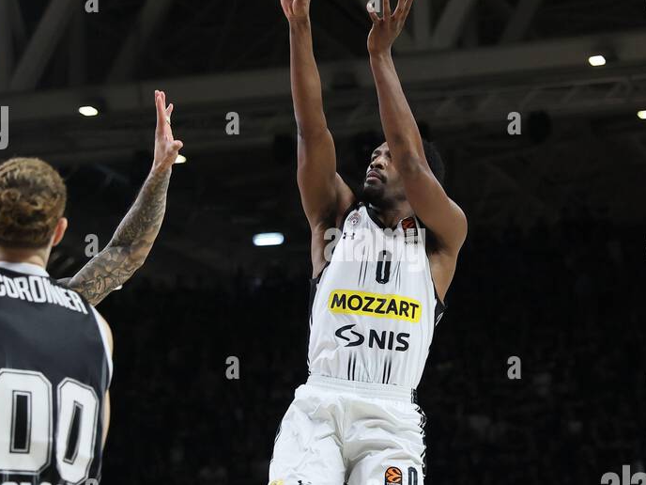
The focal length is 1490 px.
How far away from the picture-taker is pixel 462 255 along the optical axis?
70.0ft

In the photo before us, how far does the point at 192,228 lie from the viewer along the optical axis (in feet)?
86.5

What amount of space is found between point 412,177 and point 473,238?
16.0 m

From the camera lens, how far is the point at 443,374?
19396 mm

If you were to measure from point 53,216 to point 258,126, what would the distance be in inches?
464

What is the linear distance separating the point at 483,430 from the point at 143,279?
778 cm

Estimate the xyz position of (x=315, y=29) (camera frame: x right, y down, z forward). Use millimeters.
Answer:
(-98, -3058, 21548)

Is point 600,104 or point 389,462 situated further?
point 600,104

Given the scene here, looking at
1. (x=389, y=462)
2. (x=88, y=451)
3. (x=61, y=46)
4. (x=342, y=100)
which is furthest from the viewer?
(x=61, y=46)

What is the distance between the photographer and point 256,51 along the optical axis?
2311 cm

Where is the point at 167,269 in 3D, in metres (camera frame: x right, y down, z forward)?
(-2.89, 0.50, 27.88)

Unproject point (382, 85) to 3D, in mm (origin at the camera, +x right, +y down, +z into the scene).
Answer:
(250, -657, 6242)

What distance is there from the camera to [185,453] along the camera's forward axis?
64.3 feet

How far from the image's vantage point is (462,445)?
18333mm

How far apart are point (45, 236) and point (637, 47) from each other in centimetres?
1122

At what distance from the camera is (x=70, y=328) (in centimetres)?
420

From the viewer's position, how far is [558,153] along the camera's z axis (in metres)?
25.5

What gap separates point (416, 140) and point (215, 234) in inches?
813

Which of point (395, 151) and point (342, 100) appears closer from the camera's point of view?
point (395, 151)

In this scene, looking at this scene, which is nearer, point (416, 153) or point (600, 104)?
point (416, 153)

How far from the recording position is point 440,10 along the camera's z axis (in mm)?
18594

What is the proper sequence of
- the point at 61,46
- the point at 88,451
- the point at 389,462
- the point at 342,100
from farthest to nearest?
the point at 61,46
the point at 342,100
the point at 389,462
the point at 88,451

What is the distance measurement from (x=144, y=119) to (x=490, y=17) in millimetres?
7811
